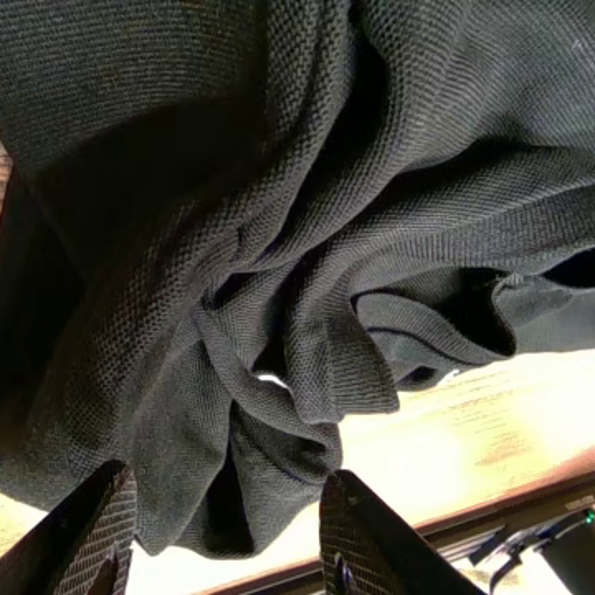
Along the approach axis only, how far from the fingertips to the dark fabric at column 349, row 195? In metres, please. about 0.038 m
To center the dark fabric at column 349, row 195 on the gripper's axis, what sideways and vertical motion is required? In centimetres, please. right 2.5 cm, up 4.3 cm
